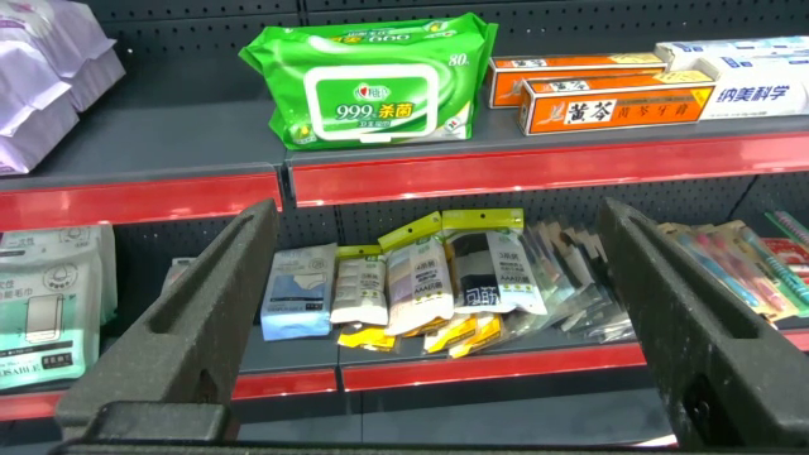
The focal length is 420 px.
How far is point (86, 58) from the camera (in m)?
0.47
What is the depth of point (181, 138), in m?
0.44
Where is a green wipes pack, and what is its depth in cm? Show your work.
Location: (367, 82)
Edges: (269, 89), (481, 76)
Span in the image = sqrt((481 - 269)**2 + (89 - 76)**2) = 212 px
Real span ~ 18.3 cm
Distance from the camera = focal length * real span / span in the image = 420 * 18.3 / 212 = 36.3 cm
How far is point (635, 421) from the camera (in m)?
1.00
